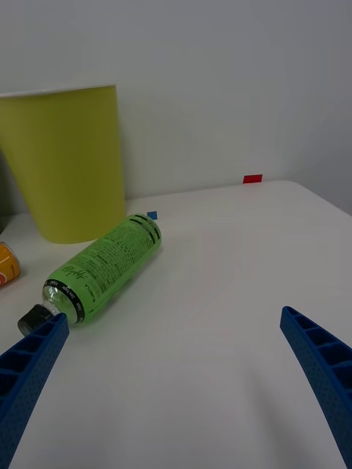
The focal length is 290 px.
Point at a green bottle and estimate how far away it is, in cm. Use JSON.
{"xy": [103, 269], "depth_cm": 31.3}
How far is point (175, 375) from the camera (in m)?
0.25
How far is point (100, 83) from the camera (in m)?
0.53
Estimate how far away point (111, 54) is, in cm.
50.6
